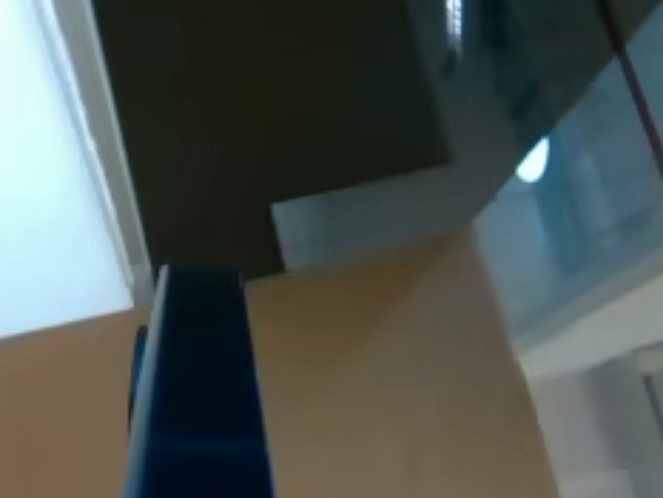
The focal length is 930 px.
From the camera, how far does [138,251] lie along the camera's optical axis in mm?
949

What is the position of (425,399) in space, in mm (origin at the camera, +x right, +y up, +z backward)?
(100, -169, -1051)

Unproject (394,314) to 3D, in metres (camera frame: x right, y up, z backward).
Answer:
(0.066, -0.076, -1.079)

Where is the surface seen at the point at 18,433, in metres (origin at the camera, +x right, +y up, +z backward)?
(-0.358, -0.212, -1.008)

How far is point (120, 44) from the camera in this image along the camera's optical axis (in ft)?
2.092

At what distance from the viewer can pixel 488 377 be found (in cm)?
106.3

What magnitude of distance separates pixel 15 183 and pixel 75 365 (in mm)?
445

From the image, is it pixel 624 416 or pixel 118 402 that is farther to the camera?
pixel 624 416

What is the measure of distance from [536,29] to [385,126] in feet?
0.570

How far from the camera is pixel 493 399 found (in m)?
1.055

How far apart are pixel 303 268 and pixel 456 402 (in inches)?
8.99

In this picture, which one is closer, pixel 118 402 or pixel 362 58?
pixel 362 58

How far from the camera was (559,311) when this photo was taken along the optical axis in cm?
259.5

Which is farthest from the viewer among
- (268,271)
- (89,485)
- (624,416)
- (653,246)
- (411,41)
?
(624,416)

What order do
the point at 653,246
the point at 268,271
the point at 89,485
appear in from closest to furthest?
the point at 89,485 < the point at 268,271 < the point at 653,246

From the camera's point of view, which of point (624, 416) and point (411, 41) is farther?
point (624, 416)

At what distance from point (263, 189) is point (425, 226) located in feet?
0.731

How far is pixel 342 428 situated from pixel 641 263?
4.037 ft

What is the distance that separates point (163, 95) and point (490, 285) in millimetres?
507

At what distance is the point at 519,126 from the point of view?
1.019 m

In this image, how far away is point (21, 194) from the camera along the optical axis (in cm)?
66.3

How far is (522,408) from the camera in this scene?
1.054 m

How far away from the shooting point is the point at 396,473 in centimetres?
102.6
